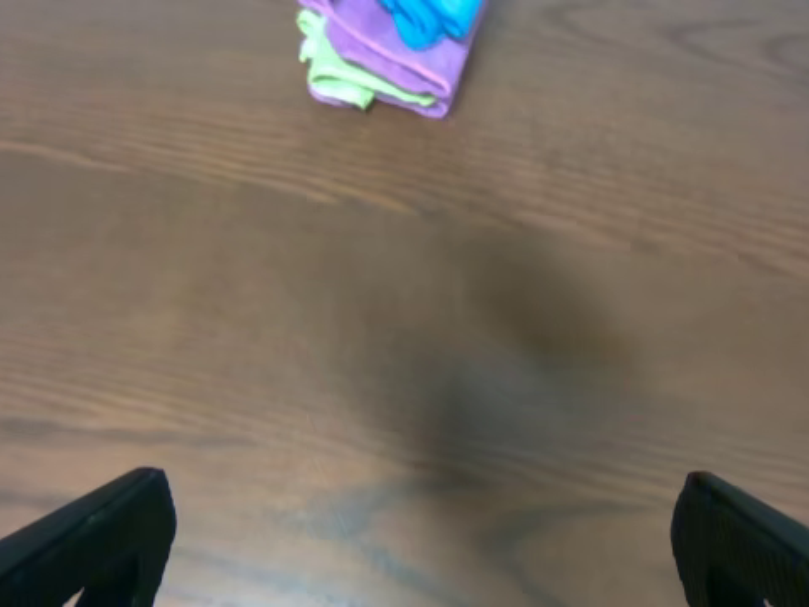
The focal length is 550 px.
The left/right gap between the gripper fingers and the cloth at (423, 73) measures 4 mm right.
Looking down the gripper's axis, the fingertips are behind the cloth at (423, 73) by 361 mm.
